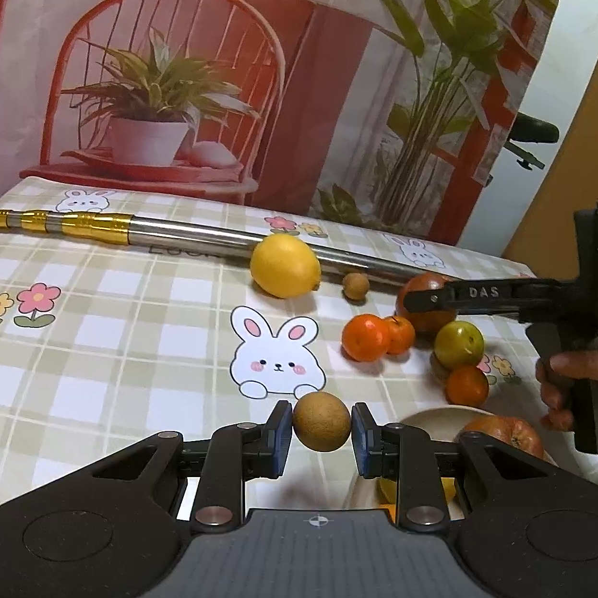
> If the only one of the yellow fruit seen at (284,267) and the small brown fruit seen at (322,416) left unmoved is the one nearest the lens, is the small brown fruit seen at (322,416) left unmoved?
yes
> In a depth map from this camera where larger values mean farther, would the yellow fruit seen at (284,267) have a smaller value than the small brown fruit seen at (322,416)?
no
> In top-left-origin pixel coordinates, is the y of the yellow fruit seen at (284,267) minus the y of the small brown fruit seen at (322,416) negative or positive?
negative
